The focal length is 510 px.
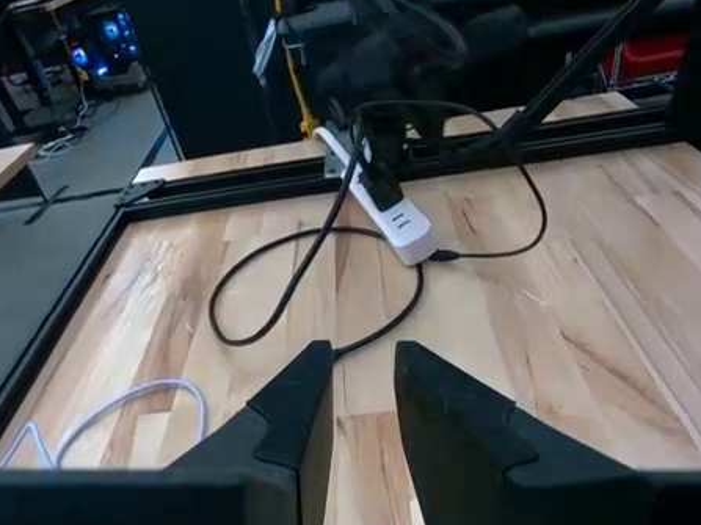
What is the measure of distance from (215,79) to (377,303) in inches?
88.57

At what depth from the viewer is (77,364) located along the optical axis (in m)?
0.469

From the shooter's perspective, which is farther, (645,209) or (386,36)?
(645,209)

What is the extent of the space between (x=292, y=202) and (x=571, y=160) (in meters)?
0.352

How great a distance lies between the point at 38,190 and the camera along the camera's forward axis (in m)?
2.934

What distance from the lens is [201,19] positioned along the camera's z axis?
2271 mm

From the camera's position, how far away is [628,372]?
15.12 inches

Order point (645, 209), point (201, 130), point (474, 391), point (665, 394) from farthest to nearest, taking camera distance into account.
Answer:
point (201, 130) > point (645, 209) > point (665, 394) > point (474, 391)

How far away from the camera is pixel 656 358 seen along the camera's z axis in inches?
15.40

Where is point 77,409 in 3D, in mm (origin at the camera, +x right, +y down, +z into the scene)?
(-238, 128, 423)

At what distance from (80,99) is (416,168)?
14.308 ft

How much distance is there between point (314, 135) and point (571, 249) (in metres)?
0.421

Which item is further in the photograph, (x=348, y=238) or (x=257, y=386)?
(x=348, y=238)

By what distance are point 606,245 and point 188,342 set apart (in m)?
0.413

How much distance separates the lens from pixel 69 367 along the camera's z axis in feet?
1.531

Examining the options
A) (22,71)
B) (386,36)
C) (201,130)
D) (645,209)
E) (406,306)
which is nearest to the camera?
(386,36)

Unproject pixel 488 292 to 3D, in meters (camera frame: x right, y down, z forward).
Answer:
(0.126, 0.028, 0.475)

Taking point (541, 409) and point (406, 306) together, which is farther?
point (406, 306)

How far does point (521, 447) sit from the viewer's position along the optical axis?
0.063 metres

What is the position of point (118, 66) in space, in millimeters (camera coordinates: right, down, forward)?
(-2024, -1708, 4316)

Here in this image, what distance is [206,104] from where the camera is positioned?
249.3 centimetres

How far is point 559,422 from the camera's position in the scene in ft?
1.175

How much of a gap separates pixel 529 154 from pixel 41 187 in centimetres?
323.1
